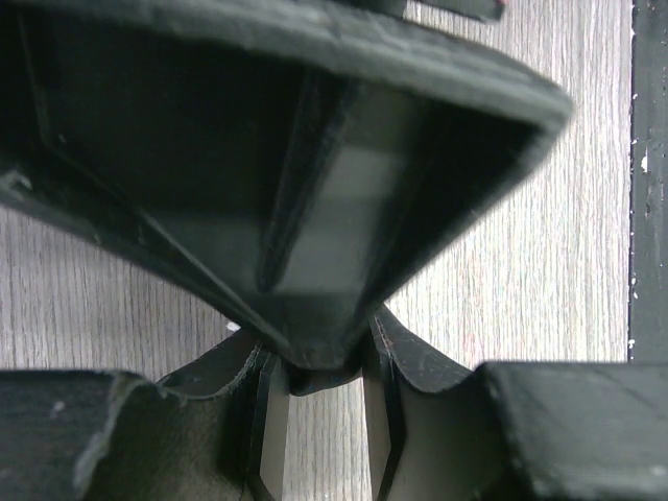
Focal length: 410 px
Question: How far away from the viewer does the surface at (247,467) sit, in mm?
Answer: ~65 millimetres.

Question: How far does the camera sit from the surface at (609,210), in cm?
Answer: ~19.6 centimetres.

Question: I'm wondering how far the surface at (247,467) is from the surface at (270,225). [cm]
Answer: ~3.9 centimetres.

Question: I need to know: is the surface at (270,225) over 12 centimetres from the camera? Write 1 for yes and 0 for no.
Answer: 0

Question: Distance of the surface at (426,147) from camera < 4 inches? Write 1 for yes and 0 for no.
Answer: 1

